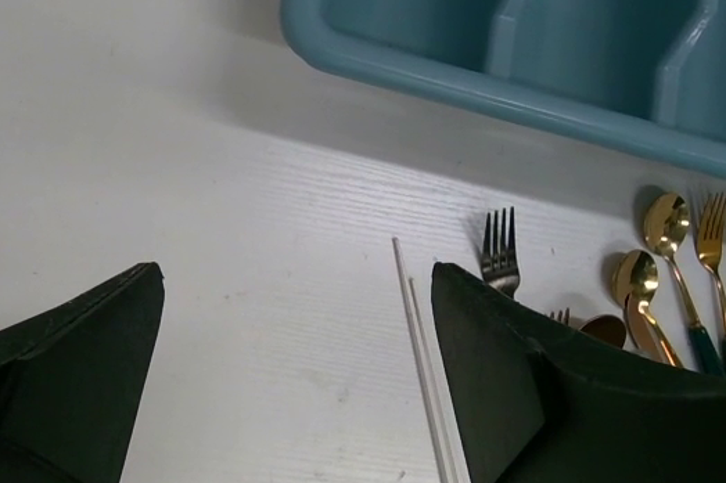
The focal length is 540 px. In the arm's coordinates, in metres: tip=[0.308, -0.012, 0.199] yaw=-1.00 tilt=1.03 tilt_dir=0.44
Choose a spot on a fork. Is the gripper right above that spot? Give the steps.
Fork: pixel (499, 269)
Spot straight below the gripper: (240, 281)
Error right in the image ≈ 0.176 m
Error up in the image ≈ 0.007 m
Image right, in the arm's axes = (cos(yaw), sin(yaw)) = (cos(-1.00), sin(-1.00)) = (0.540, -0.841)
Image up, in the arm's axes = (-sin(yaw), cos(yaw)) = (0.841, 0.540)
Move = error right × image right + error up × image up = 0.176 × (0.540, -0.841) + 0.007 × (0.841, 0.540) = (0.101, -0.144) m
New position = tip + move = (0.308, -0.012) + (0.101, -0.144) = (0.409, -0.156) m
Length of the move = √(0.101² + (-0.144)²) = 0.176 m
Lined up (within 0.02 m)? 0.176 ≥ 0.02, so no
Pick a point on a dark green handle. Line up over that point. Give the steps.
Dark green handle: pixel (703, 346)
Spot straight below the gripper: (240, 281)
Error right in the image ≈ 0.340 m
Error up in the image ≈ -0.050 m
Image right, in the arm's axes = (cos(yaw), sin(yaw)) = (cos(-1.00), sin(-1.00)) = (0.540, -0.841)
Image up, in the arm's axes = (-sin(yaw), cos(yaw)) = (0.841, 0.540)
Move = error right × image right + error up × image up = 0.340 × (0.540, -0.841) + (-0.050) × (0.841, 0.540) = (0.142, -0.313) m
New position = tip + move = (0.308, -0.012) + (0.142, -0.313) = (0.450, -0.325) m
Length of the move = √(0.142² + (-0.313)²) = 0.344 m
Lined up before moving (within 0.02 m)? 0.344 ≥ 0.02, so no
